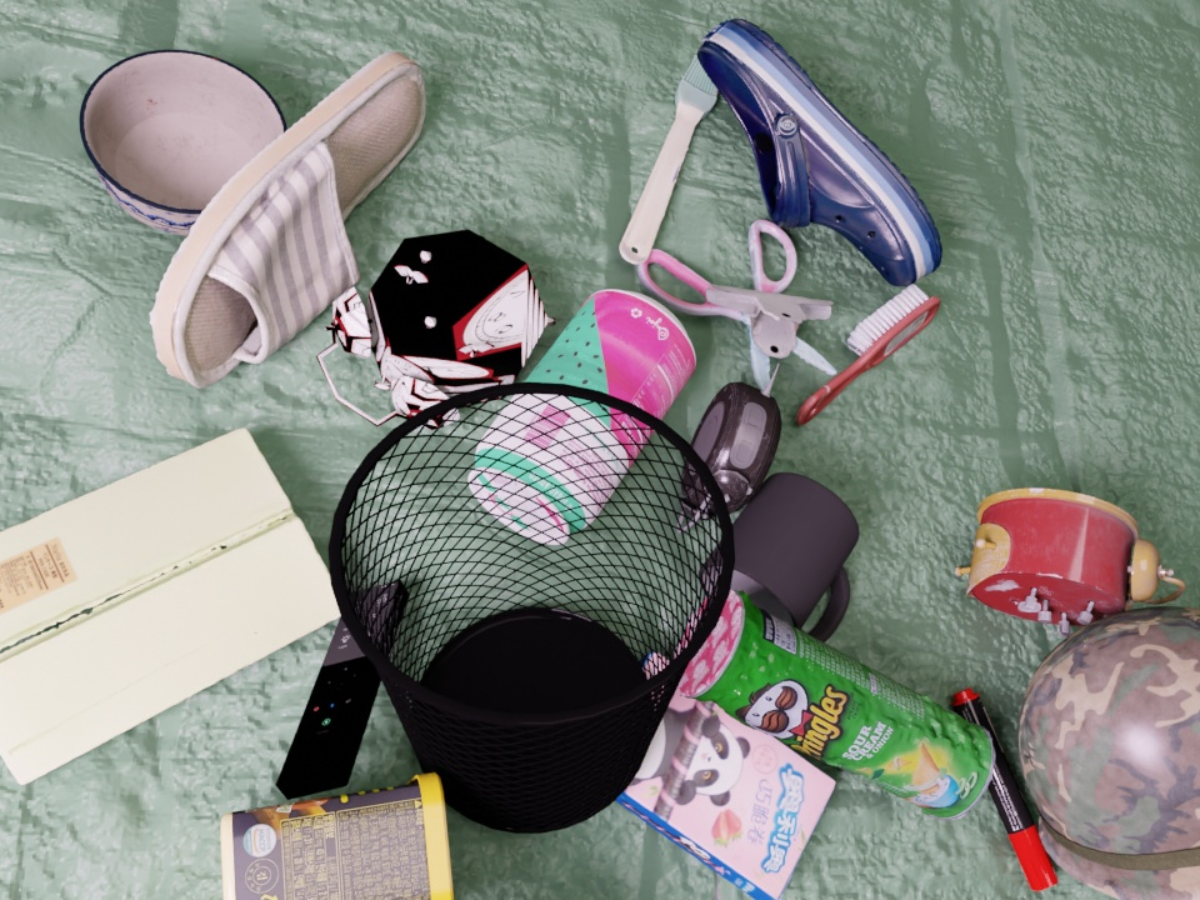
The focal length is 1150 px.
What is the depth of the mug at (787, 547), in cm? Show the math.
Edges: (795, 473), (795, 626)
Actual size across the view ≈ 10.6 cm
Size in pixels = 626 − 473 = 153 px
Distance = focal length × actual size / size in pixels = 1150 × 10.6 / 153 = 79.7 cm
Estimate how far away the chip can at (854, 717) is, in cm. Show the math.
Edges: (705, 641), (982, 794)
Actual size across the view ≈ 20.6 cm
Size in pixels = √((982 − 705)² + (794 − 641)²) = 316 px
Distance = focal length × actual size / size in pixels = 1150 × 20.6 / 316 = 75.0 cm
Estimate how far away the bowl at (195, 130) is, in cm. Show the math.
Edges: (236, 66), (112, 197)
Actual size across the view ≈ 11.4 cm
Size in pixels = √((236 − 112)² + (197 − 66)²) = 180 px
Distance = focal length × actual size / size in pixels = 1150 × 11.4 / 180 = 72.8 cm
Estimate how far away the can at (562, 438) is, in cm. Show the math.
Edges: (654, 301), (502, 525)
Actual size across the view ≈ 17.9 cm
Size in pixels = √((654 − 502)² + (525 − 301)²) = 271 px
Distance = focal length × actual size / size in pixels = 1150 × 17.9 / 271 = 76.0 cm
